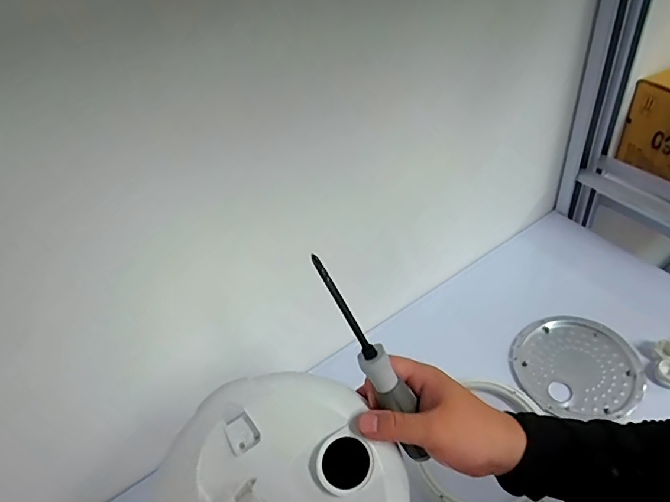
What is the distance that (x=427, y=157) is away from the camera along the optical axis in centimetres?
104.3

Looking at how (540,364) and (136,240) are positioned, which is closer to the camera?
(540,364)

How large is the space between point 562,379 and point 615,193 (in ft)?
1.372

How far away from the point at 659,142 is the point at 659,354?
46.6 cm

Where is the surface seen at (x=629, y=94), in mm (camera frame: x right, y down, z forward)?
(602, -321, 885)

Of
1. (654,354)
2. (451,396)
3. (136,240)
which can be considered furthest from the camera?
(136,240)

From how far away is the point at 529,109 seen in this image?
0.879m

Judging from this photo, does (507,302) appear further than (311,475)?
Yes

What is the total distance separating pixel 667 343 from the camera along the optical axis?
0.661 metres

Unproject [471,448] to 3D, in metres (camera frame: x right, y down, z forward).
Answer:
(0.106, 0.153, 0.347)

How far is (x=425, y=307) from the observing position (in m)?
0.876

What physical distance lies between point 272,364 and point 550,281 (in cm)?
56.3

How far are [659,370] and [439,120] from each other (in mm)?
646

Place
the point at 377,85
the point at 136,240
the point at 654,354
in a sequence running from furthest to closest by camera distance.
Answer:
the point at 377,85 → the point at 136,240 → the point at 654,354

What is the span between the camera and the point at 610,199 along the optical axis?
2.893 feet

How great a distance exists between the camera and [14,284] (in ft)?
2.178

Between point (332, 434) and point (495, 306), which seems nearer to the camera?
point (332, 434)

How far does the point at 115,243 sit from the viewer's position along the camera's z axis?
771 mm

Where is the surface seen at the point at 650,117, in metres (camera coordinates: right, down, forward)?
(0.685, -0.291, 0.935)

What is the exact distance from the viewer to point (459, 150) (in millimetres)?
1000

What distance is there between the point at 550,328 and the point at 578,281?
0.147 m

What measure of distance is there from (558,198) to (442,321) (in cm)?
38.1

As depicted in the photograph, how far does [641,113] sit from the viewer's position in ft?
3.079
